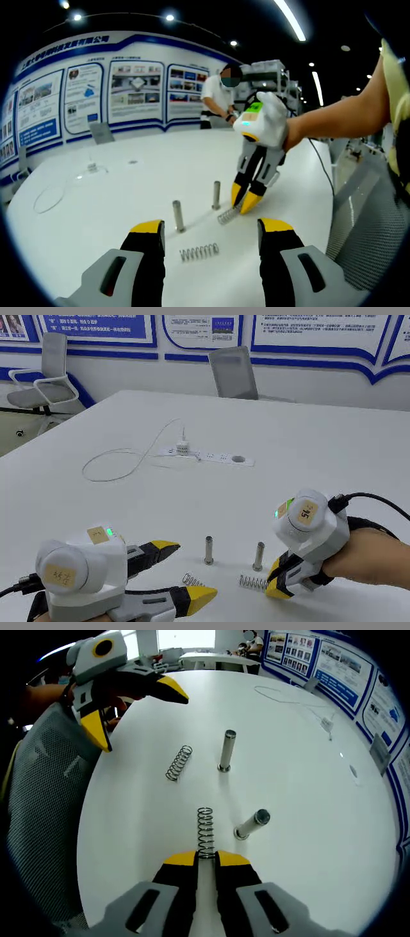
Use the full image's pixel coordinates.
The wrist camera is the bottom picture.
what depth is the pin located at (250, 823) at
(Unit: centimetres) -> 9.4 cm
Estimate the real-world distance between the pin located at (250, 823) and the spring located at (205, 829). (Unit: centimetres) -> 5.8 cm
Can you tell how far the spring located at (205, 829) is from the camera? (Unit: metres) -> 0.137 m
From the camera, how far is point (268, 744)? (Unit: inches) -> 8.1 in
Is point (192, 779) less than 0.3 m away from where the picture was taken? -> yep
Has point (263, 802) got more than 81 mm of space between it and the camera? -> yep
